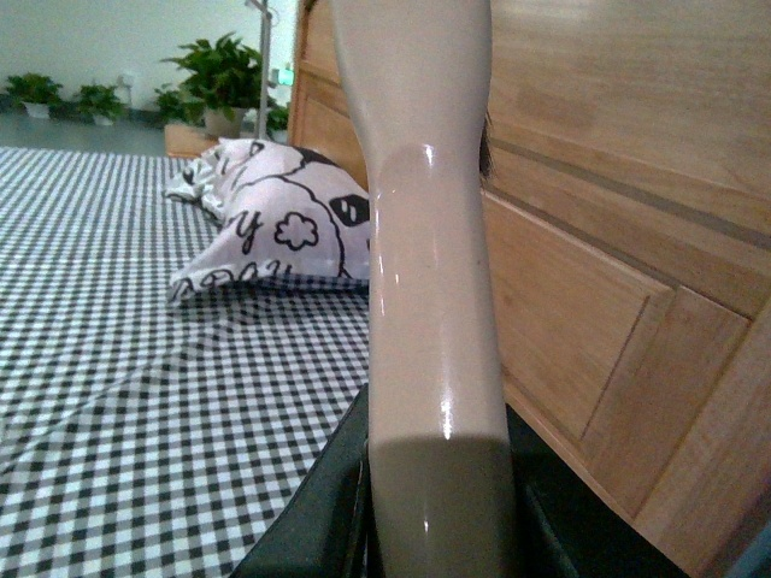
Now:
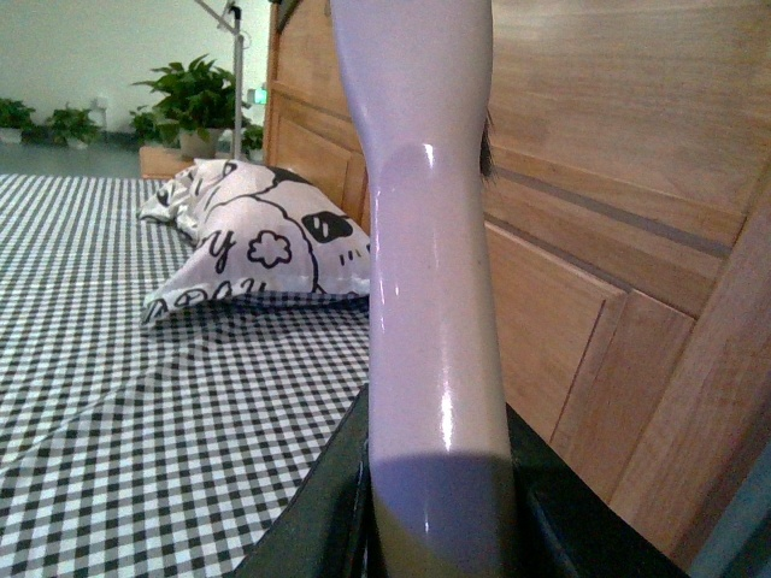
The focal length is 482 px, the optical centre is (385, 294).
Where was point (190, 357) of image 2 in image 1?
[216, 337]
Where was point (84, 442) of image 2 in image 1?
[111, 419]
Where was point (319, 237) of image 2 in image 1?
[347, 221]
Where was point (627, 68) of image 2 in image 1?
[687, 49]
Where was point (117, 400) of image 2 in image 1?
[143, 378]
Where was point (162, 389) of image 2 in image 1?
[187, 369]
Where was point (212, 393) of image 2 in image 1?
[237, 374]
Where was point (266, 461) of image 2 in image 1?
[290, 446]
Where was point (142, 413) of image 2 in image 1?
[168, 392]
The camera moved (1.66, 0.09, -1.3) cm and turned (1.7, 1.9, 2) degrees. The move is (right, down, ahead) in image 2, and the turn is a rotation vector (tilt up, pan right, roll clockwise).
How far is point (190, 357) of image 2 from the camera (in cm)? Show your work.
Match in image 1: (216, 337)
Lens distortion: small
Corrected for the turn = (216, 337) rotated by (-1.7, -1.9, -2) degrees = (199, 358)
Shift in x = 199 - 190 = 9 px, too small to triangulate
Depth: about 65.6 cm
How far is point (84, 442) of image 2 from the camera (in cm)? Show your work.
Match in image 1: (111, 419)
Lens distortion: small
Corrected for the turn = (111, 419) rotated by (-1.7, -1.9, -2) degrees = (92, 447)
Shift in x = 92 - 84 = 8 px, too small to triangulate
Depth: about 48.9 cm
